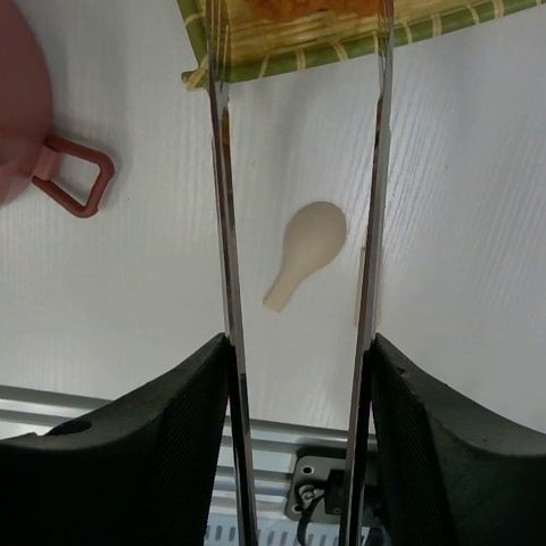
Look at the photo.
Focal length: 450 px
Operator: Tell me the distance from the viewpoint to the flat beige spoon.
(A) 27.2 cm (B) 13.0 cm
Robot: (A)
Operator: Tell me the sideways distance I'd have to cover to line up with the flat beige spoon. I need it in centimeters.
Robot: 0.6 cm right
